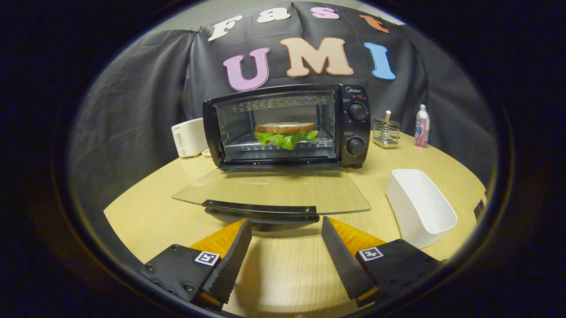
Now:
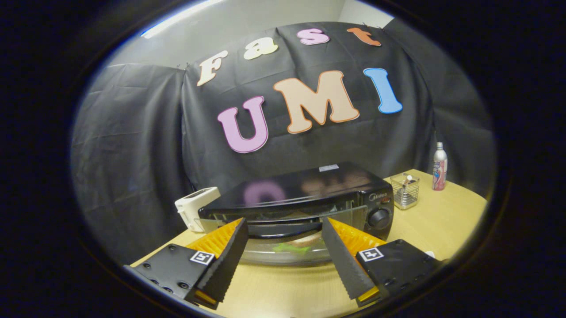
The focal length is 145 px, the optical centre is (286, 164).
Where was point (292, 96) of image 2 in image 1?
[296, 49]
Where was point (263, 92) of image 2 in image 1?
[269, 45]
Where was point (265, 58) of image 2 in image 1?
[277, 23]
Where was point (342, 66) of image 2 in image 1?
[345, 36]
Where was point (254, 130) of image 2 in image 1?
[256, 72]
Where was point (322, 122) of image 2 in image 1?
[318, 71]
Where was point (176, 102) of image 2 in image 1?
[184, 54]
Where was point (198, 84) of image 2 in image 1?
[209, 39]
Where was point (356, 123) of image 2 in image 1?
[350, 78]
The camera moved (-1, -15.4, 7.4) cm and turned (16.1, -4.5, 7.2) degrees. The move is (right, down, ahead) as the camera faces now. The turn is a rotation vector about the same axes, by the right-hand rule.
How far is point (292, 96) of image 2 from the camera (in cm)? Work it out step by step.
Same point in image 1: (296, 49)
Lens distortion: too large to triangulate
Depth by eye ≈ 60.5 cm
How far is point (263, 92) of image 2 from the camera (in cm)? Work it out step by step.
Same point in image 1: (269, 45)
Lens distortion: too large to triangulate
Depth by eye ≈ 63.7 cm
